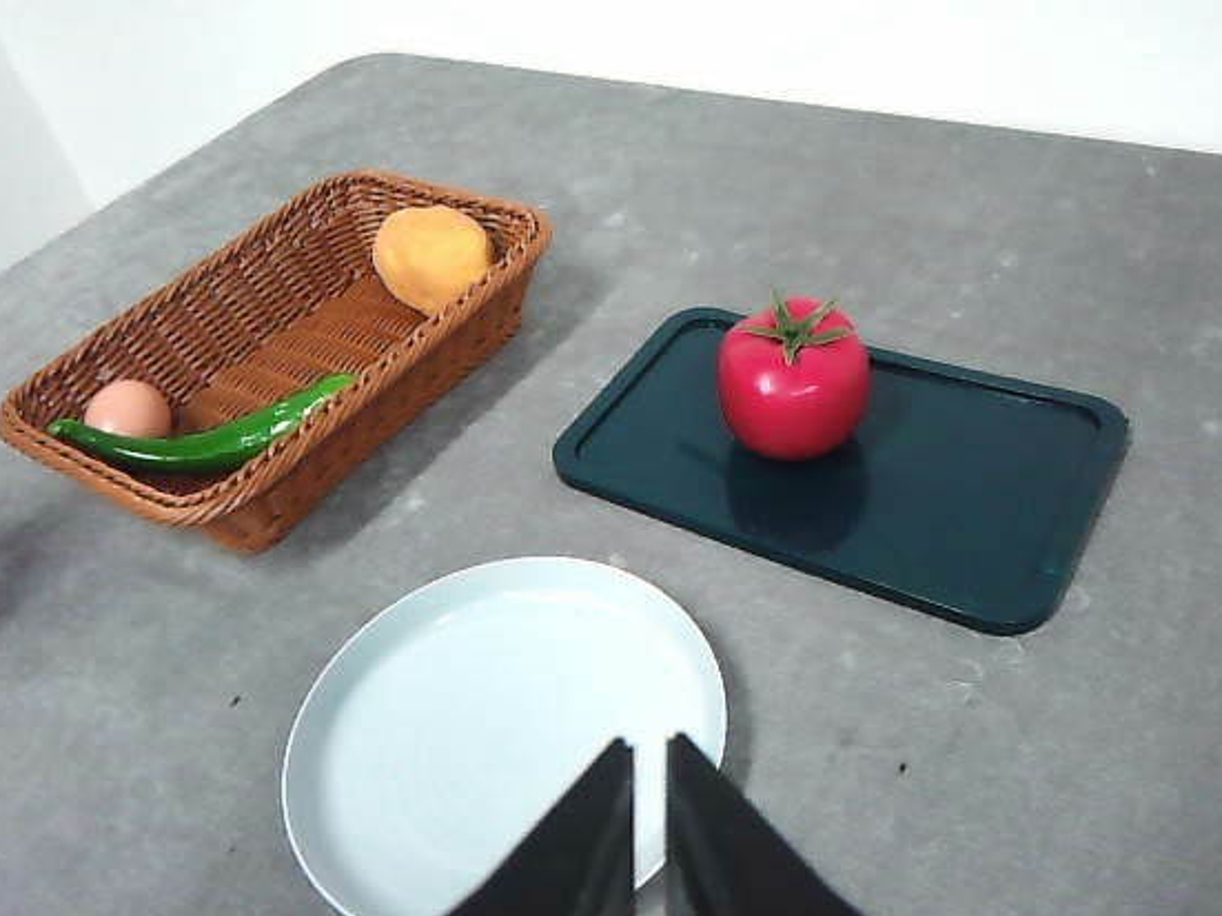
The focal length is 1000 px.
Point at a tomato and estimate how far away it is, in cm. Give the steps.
Position in the image: (795, 378)
Opposite edges: (793, 298), (793, 460)
Apparent span = 460 - 298 = 162 px
Actual span: about 8.2 cm
Depth = focal length * actual span / apparent span = 1000 * 8.2 / 162 = 50.6 cm
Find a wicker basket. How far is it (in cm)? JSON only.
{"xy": [253, 500], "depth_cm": 48.6}
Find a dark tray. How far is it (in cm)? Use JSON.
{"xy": [983, 500], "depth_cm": 48.2}
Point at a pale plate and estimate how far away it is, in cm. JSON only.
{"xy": [431, 757], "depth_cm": 42.3}
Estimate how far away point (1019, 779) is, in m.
0.39
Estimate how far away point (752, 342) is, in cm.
47.8
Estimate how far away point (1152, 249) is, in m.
0.60
